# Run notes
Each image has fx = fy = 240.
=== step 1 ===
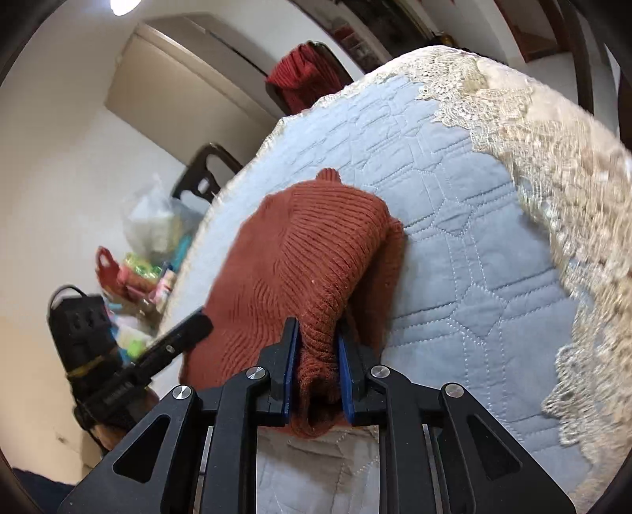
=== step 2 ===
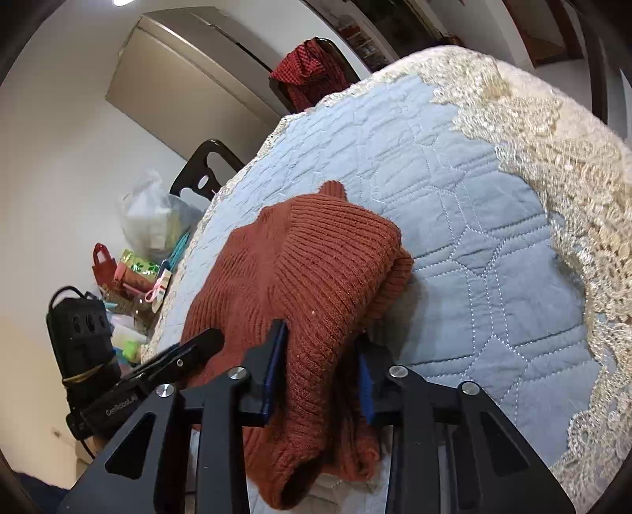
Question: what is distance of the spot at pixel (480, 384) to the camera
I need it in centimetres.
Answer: Close to 7.3cm.

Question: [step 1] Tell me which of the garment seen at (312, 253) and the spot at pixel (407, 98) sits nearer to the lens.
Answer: The garment seen at (312, 253) is closest.

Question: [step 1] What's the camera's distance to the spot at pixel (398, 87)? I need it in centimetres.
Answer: Somewhere near 25.9cm.

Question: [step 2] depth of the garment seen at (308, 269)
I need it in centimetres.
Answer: Somewhere near 11.9cm.

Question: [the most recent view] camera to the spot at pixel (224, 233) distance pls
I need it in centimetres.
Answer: I'd say 41.3cm.

